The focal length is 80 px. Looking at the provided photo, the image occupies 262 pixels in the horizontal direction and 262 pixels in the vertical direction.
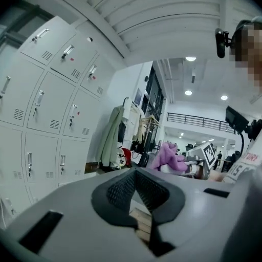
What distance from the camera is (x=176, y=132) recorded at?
5.877m

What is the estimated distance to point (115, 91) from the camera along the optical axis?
1.458 meters

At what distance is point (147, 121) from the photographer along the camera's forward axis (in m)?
1.463

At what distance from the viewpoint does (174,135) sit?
601.1 centimetres

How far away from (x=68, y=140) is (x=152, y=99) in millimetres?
4006

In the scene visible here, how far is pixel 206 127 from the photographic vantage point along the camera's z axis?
4.561m

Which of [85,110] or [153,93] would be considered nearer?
[85,110]

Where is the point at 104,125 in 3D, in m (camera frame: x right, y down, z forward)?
(-0.495, -0.101, 1.416)

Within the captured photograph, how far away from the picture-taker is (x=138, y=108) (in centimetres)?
172.7

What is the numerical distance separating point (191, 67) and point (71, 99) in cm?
539.3

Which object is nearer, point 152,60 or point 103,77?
point 103,77

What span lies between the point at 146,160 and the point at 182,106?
19.859 ft

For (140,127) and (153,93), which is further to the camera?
(153,93)

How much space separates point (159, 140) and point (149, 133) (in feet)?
15.359

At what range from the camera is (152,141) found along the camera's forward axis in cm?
491.8

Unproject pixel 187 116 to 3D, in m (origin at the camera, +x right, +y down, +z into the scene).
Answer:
(4.553, -1.197, 5.378)

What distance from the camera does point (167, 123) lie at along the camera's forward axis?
5.989m

